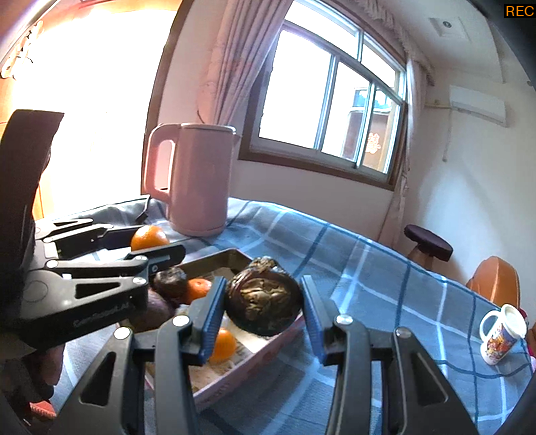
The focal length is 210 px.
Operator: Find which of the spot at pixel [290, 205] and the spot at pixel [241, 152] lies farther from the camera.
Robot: The spot at pixel [290, 205].
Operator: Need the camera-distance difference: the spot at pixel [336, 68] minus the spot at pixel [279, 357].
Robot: 0.958 m.
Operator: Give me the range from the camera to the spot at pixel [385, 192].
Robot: 1.946 m.
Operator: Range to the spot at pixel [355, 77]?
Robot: 1.291 m.
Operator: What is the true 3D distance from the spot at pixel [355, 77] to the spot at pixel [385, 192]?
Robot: 1.257 m.
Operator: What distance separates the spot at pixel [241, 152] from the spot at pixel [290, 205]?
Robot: 0.531 m.
